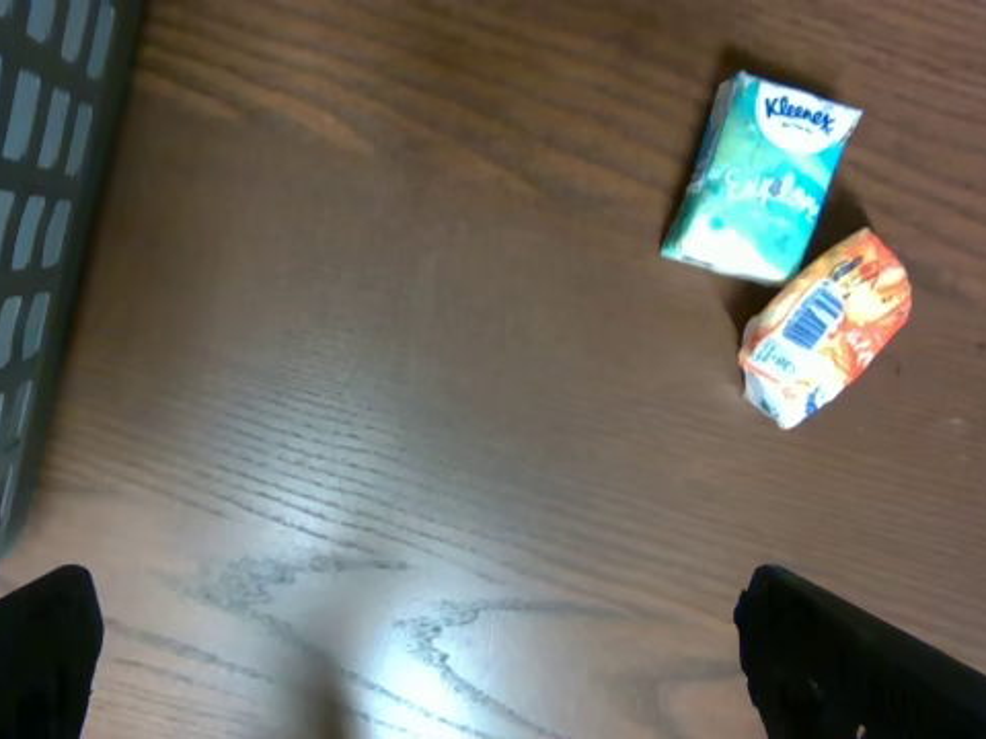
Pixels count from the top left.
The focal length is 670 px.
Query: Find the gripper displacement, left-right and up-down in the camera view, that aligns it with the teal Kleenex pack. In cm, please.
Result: Just 14.4 cm to the right and 4.2 cm up.
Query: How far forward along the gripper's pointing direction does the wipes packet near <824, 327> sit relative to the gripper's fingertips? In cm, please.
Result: 17.0 cm forward.
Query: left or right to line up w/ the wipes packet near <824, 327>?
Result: Easy: right.
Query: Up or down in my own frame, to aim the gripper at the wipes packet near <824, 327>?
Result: To aim directly at the wipes packet near <824, 327>, the end effector must shift, in its own frame, down.
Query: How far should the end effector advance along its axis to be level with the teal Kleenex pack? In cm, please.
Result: Approximately 20.3 cm.
